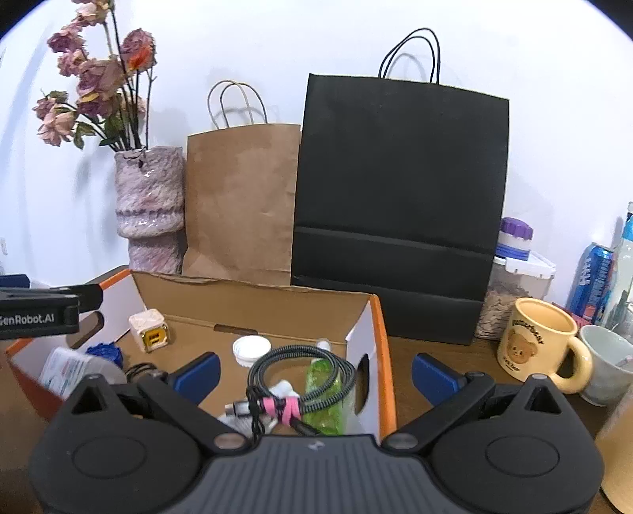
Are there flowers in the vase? Yes, there are flowers in the vase.
How much distance separates the camera from the white cube charger at (149, 329)? Use a full sentence. Relative to the camera, the white cube charger at (149, 329) sits at a depth of 28.6 centimetres.
How far off is the black paper bag at (400, 206) from whoever took this picture? Use a full sentence. From the viewpoint of this photo, the black paper bag at (400, 206) is 31.9 centimetres away.
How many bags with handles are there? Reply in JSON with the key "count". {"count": 2}
What depth would a depth sensor at the camera report for the surface at (169, 432)? Use a full sentence. The distance between the lens and the surface at (169, 432) is 5.2 centimetres.
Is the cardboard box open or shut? The cardboard box is open.
